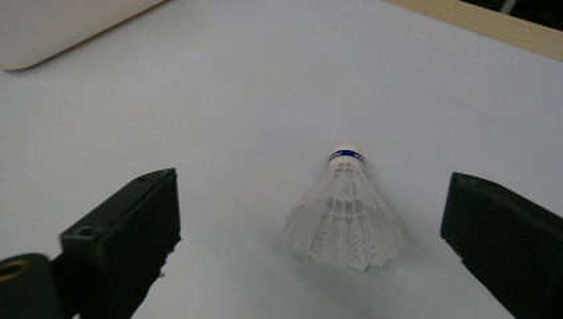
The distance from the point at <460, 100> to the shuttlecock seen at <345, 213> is 0.142 metres.
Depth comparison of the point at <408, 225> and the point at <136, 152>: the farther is the point at <136, 152>.
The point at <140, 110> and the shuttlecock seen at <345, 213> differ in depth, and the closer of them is the shuttlecock seen at <345, 213>.
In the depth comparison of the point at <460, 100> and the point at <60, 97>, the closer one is the point at <460, 100>.
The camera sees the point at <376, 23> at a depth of 0.301 metres.
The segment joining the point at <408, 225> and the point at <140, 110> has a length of 0.234 metres.
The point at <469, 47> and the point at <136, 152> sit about 0.312 metres from each other.
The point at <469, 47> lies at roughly 0.269 metres from the camera.
